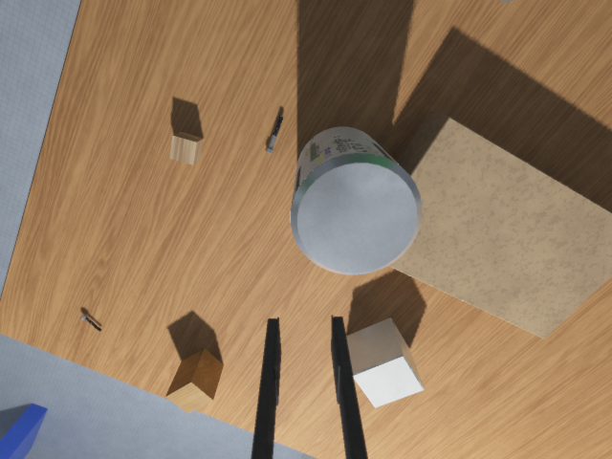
> distance camera the can at column 353, row 204
Answer in cm.
17.7 centimetres.
> distance camera the block at column 185, row 148
Answer in cm.
25.6 centimetres.
> distance camera the bolt at column 274, row 135
Answer in cm.
26.5 centimetres.
> distance camera pixel column 433, row 384
Answer in cm.
38.8 centimetres.
> distance camera the box at column 502, row 229
Answer in cm.
25.9 centimetres.
